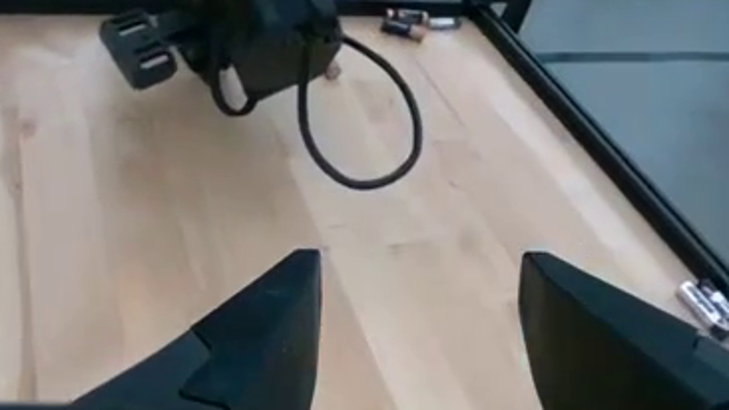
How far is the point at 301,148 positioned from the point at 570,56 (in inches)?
92.55

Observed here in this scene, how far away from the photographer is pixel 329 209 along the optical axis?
0.487 m

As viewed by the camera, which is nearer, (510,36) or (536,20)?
(510,36)

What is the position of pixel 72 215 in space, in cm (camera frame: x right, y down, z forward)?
(-19.2, 0.7, 42.2)

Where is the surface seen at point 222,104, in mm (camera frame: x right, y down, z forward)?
(-110, -78, 493)

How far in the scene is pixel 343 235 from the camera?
47.3 cm

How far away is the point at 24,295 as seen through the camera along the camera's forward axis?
1.233ft

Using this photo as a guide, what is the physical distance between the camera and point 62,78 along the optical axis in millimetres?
511

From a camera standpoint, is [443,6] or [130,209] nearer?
[130,209]

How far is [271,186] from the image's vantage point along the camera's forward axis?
489 millimetres

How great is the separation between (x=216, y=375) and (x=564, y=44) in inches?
111.73

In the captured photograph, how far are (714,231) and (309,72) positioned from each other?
2001mm

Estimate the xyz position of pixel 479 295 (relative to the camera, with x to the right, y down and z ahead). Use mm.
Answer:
(82, 64, 467)

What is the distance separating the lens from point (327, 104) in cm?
57.7

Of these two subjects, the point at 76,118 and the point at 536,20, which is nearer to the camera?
the point at 76,118

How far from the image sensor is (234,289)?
1.367 feet

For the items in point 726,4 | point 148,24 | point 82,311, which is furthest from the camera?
point 726,4

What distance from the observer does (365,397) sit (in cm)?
38.9

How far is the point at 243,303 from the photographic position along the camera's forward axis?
83mm

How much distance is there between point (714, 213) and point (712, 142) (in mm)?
463

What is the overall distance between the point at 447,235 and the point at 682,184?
196.0 cm

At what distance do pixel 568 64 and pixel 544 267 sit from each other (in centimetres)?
267.6

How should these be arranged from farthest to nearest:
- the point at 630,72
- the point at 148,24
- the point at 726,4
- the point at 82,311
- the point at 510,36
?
1. the point at 726,4
2. the point at 630,72
3. the point at 510,36
4. the point at 148,24
5. the point at 82,311
